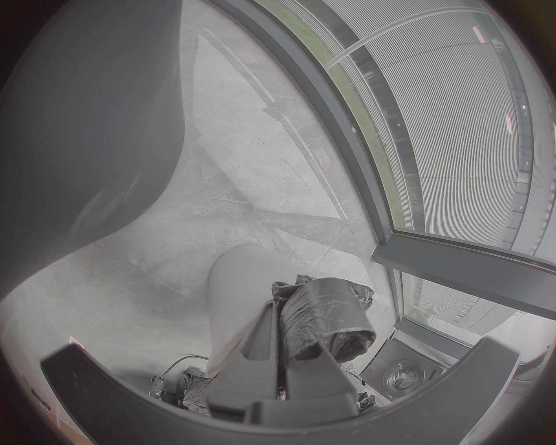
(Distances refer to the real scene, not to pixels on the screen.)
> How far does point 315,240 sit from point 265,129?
~331 millimetres
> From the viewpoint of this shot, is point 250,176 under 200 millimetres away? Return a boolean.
False
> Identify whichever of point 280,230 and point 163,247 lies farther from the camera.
Point 280,230
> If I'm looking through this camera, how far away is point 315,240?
~441 millimetres
